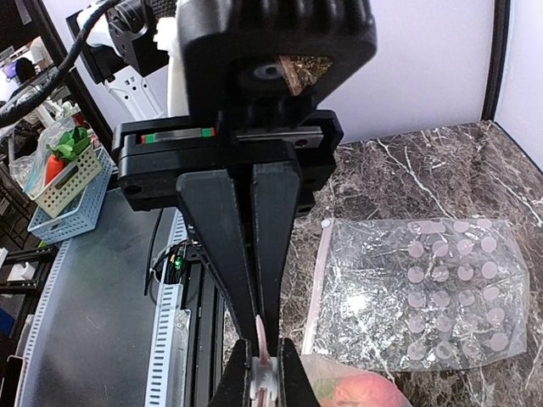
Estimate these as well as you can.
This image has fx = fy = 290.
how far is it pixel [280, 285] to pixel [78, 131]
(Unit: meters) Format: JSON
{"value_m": 0.739}
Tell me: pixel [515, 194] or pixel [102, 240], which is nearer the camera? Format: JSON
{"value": "pixel [515, 194]"}
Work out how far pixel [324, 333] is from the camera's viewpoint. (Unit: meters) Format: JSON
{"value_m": 0.377}
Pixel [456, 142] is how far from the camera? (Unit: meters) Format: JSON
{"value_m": 0.563}
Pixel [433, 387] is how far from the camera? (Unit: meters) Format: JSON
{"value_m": 0.280}
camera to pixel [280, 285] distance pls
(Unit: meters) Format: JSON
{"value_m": 0.106}
